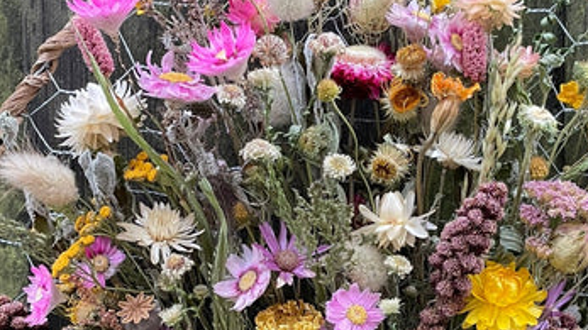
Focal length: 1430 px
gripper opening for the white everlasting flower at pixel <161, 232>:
3.8 cm
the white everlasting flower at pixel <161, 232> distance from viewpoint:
69.8 cm
